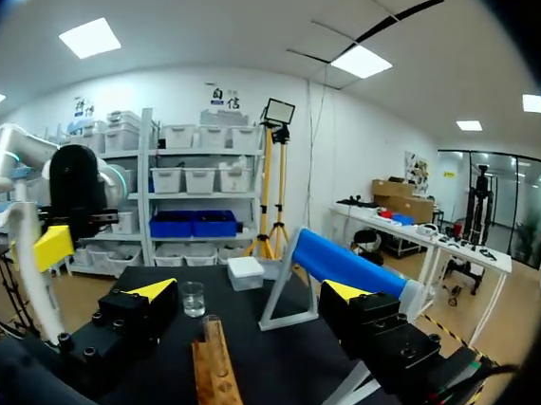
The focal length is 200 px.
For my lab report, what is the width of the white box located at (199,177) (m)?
0.25
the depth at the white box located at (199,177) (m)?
1.73
